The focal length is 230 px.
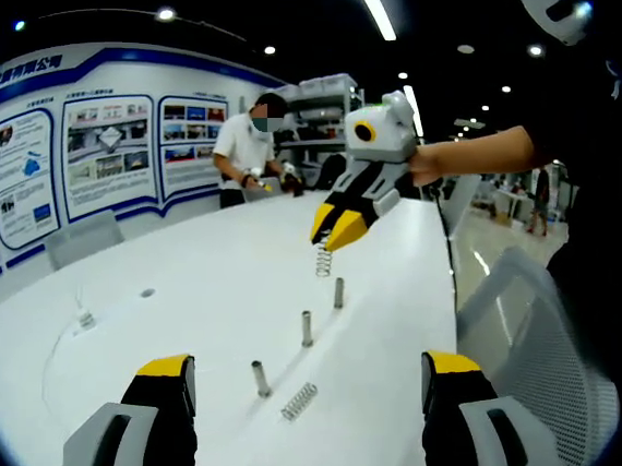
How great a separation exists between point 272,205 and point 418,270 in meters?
0.985

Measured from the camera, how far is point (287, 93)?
2.432 m

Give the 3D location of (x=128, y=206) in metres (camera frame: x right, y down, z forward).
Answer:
(-1.673, -0.276, 1.635)

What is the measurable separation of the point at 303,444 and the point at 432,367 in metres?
0.182

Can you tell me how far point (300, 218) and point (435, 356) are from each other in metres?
0.947

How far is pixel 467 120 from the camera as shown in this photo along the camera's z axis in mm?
4137

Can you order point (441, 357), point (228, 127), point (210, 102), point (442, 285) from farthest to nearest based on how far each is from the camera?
point (210, 102)
point (228, 127)
point (442, 285)
point (441, 357)

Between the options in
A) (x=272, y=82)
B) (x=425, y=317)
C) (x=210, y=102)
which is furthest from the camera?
(x=272, y=82)

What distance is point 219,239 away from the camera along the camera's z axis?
0.775 meters

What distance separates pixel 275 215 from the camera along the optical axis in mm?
1101

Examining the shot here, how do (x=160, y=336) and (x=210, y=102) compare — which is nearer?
(x=160, y=336)

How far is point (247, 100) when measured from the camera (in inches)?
107.04

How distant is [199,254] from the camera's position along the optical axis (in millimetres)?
636

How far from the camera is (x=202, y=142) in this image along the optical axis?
226.9 centimetres

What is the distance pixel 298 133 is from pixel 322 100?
52.6cm

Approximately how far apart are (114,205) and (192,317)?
1.951 metres

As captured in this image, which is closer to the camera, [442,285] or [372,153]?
[372,153]

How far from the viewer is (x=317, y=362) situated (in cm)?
27.4

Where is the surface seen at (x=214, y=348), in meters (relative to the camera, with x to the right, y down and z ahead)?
(-0.143, 0.170, 0.290)

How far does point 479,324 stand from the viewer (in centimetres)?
28.7

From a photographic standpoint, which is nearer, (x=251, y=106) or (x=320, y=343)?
(x=320, y=343)

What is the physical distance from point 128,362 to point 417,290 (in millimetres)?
550

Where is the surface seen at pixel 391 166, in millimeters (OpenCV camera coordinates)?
(93, -78, 249)
